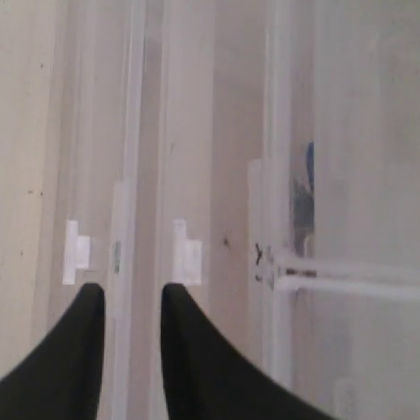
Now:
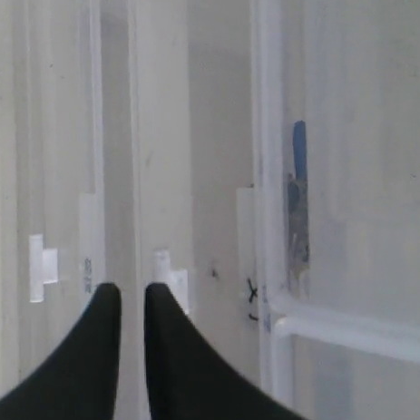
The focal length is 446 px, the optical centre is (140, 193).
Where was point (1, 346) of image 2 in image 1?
hidden
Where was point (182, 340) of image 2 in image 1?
on the gripper
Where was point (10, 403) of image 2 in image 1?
on the gripper
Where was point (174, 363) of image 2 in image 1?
on the gripper
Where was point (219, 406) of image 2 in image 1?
on the gripper
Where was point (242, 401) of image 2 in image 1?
on the gripper
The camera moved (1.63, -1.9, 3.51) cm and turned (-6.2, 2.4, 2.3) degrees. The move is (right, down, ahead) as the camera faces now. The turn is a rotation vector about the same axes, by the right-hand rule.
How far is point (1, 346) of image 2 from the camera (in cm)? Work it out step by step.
Same point in image 1: hidden, so can't triangulate
Estimated depth: about 21.6 cm
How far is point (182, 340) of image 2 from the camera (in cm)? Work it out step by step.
Same point in image 1: it moves with the camera, so can't triangulate
Estimated depth: about 8.7 cm
